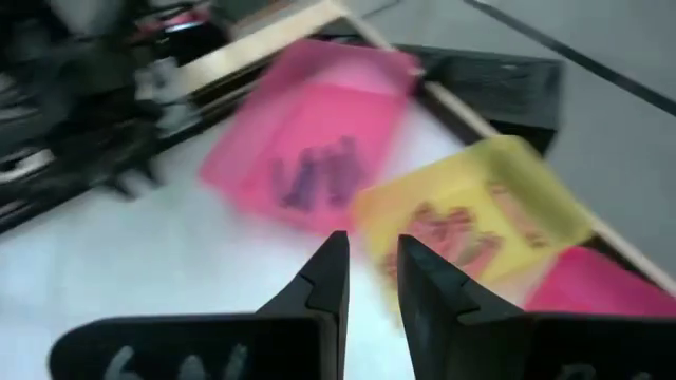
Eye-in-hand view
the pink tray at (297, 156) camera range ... 458 mm
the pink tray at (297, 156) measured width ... 190 mm
